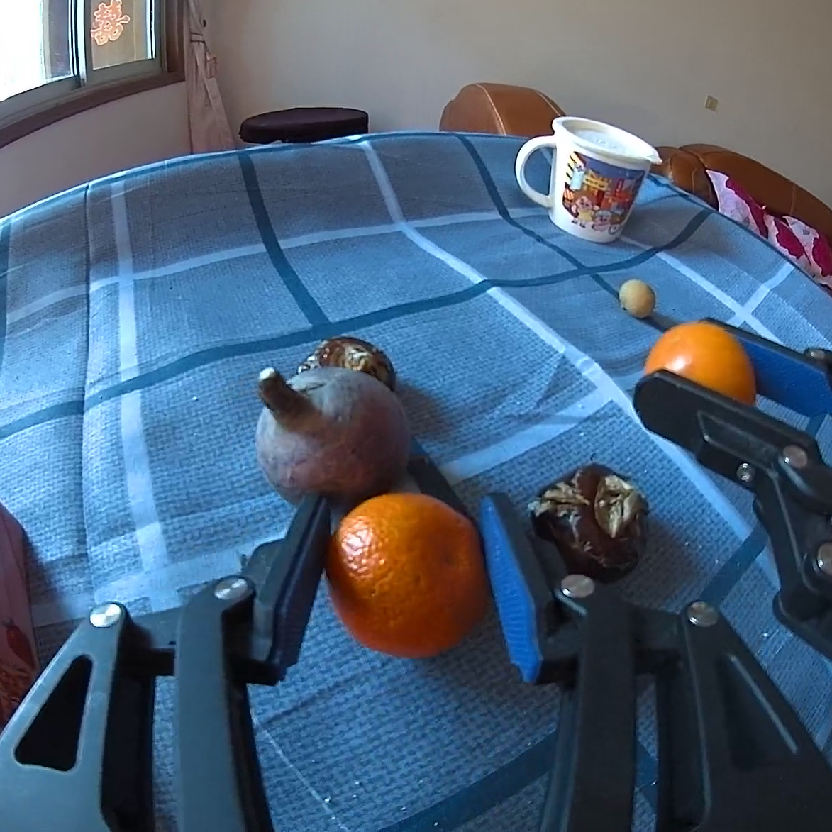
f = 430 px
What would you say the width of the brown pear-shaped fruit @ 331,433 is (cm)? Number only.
4.8

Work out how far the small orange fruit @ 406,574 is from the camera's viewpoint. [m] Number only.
0.094

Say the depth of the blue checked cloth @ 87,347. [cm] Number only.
20.0

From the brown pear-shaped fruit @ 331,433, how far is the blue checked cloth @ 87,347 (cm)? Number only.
18.4

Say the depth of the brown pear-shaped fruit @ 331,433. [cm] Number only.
12.2

